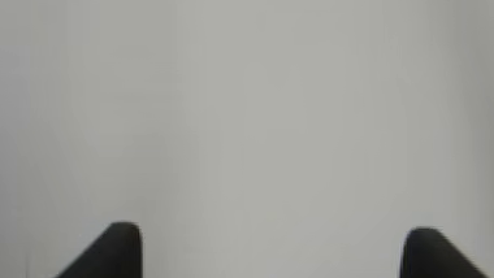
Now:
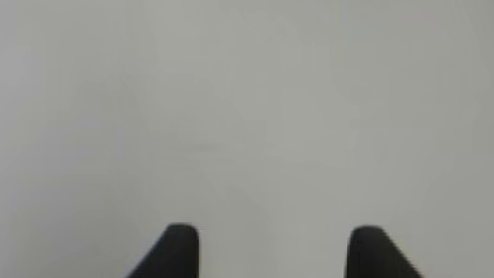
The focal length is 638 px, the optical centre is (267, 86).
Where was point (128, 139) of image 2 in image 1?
[57, 86]
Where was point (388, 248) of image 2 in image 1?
on the gripper
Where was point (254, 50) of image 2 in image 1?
out of view
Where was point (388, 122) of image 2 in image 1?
[301, 79]
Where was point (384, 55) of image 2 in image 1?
[305, 9]
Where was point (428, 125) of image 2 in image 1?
[337, 83]
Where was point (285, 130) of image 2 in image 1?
[207, 83]
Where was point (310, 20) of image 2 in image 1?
out of view
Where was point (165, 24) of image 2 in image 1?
out of view
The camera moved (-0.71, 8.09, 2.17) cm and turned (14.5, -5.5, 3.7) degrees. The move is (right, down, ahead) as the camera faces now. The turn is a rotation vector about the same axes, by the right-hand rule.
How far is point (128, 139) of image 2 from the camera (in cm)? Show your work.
Same point in image 1: (57, 86)
Lens distortion: small
Corrected for the turn = (57, 86) rotated by (-14.5, 5.5, -3.7) degrees = (123, 261)
Shift in y = 261 - 139 = 122 px
Pixels from centre = 261 - 86 = 175 px
Depth = (focal length × move down - pixels from centre × move ahead) / shift = (638 × 8.09 - 175 × 2.17) / 122 = (5161.42 - 379.75) / 122 = 4781.67 / 122 = 39.2 cm
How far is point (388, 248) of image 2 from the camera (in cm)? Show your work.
Same point in image 1: it moves with the camera, so can't triangulate
Depth by eye ≈ 10.8 cm
